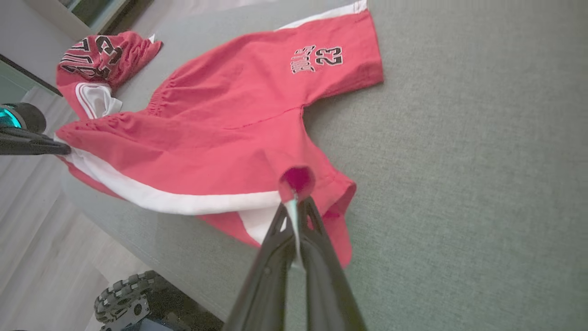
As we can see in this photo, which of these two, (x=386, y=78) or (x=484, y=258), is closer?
(x=484, y=258)

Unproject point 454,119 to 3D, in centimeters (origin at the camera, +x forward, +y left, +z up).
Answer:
(20.2, -14.5, 5.8)

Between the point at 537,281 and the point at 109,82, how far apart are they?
0.72m

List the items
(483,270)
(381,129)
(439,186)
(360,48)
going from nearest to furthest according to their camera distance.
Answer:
(483,270) → (439,186) → (381,129) → (360,48)

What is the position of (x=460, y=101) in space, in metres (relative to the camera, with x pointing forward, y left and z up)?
(0.206, -0.154, 0.077)

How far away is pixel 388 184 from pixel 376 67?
5.07 inches

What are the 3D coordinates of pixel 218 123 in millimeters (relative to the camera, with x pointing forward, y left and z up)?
(270, 91, 72)

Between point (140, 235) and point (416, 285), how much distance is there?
341 mm

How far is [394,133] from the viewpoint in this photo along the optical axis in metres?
0.22

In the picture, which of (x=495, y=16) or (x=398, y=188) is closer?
(x=398, y=188)

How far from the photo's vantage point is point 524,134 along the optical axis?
0.18 m

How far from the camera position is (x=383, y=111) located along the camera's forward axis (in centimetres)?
22.8

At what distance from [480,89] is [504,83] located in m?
0.02

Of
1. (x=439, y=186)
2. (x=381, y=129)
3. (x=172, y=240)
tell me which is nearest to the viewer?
(x=439, y=186)

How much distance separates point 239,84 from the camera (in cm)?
29.9

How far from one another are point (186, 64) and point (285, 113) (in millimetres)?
187

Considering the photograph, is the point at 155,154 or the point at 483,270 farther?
the point at 155,154

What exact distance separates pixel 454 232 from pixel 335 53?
22.6 centimetres

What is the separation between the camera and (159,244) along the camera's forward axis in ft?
0.96

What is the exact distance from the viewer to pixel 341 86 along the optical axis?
24.3 centimetres

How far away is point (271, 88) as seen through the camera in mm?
272

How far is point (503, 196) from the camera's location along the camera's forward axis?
170 mm

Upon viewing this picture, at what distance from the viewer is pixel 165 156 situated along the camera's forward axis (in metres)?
0.22
